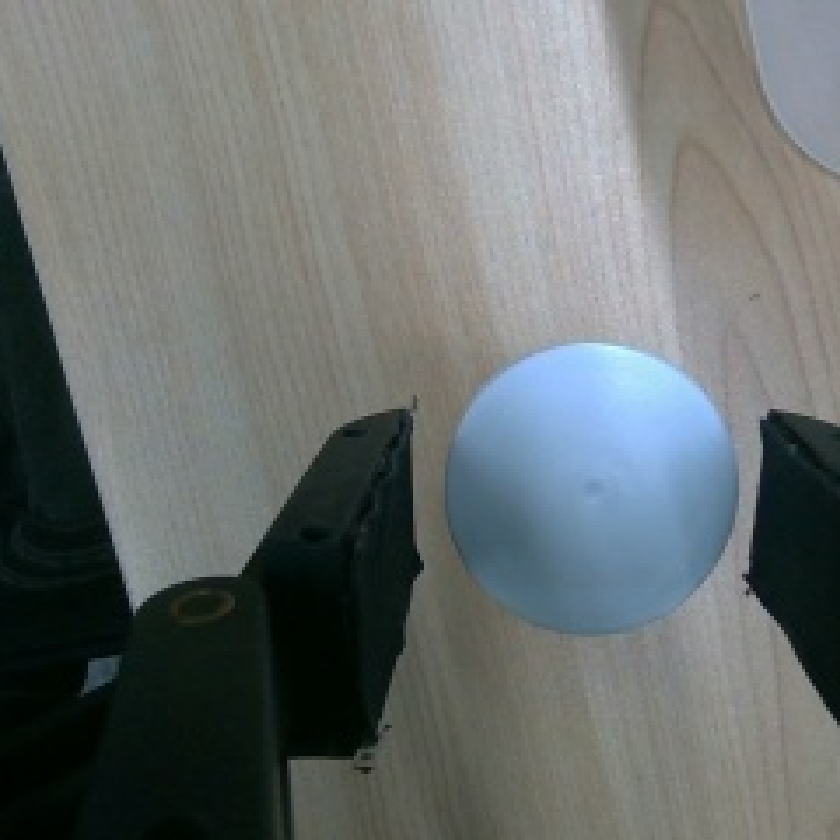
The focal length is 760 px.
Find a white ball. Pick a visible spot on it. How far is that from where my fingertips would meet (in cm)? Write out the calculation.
Where the fingertips would meet: pixel (579, 478), depth: about 11.2 cm
White ball: pixel (589, 481), depth: about 8.9 cm
Forward = object depth - fingertip depth = 8.9 - 11.2 = -2.3 cm
Right of the fingertips: about -0.1 cm
Down from the fingertips: about -0.1 cm
Straight-line distance = sqrt(forward^2 + right^2 + down^2) = sqrt((-2.3)^2 + (-0.1)^2 + (-0.1)^2) = 2.3 cm
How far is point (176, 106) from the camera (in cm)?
14.8
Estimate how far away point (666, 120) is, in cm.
15.1
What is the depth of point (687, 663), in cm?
15.9
